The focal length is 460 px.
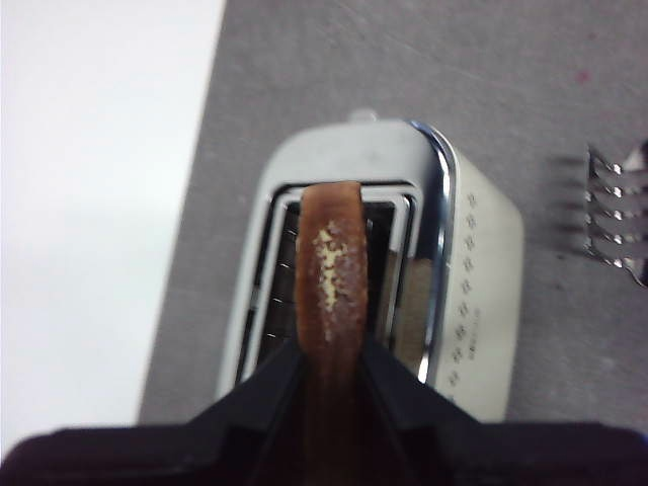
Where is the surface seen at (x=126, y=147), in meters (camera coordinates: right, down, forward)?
(-0.281, -0.132, 0.632)

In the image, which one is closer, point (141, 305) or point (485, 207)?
point (485, 207)

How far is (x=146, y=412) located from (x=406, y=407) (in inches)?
26.62

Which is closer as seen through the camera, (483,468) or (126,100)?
(483,468)

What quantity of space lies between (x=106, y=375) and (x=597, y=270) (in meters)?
0.598

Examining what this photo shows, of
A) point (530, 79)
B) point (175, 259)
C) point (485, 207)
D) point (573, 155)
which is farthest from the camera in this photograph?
point (175, 259)

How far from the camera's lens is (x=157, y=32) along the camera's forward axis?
0.665 meters

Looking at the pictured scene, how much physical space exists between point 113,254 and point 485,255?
51.2cm

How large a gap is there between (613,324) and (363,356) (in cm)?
32.2

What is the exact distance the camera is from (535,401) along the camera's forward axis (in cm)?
37.2

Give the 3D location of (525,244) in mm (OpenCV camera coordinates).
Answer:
(168, 1, 400)

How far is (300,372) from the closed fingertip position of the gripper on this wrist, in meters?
0.024

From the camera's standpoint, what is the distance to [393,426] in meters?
0.078

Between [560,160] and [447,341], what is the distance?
0.752ft

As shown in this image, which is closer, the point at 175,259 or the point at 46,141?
the point at 46,141

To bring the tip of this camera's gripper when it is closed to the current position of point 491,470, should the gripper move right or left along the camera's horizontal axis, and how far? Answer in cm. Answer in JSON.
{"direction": "right", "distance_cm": 1.7}

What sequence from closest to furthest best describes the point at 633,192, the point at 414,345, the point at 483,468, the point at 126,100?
the point at 483,468 → the point at 414,345 → the point at 633,192 → the point at 126,100

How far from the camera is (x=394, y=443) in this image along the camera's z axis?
7.8cm

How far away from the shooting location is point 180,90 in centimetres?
69.4

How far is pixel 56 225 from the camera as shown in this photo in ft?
1.864

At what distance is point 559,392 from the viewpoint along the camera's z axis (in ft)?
1.190

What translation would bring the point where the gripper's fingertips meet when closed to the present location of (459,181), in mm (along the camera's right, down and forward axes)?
(73, -66, 144)

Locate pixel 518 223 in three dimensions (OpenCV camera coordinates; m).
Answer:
(0.151, -0.016, 0.371)

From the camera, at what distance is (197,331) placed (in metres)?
0.628

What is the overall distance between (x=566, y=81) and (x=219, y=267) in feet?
1.496

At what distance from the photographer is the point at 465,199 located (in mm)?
274

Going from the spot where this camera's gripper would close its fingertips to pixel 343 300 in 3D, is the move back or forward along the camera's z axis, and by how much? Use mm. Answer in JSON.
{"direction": "back", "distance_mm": 18}
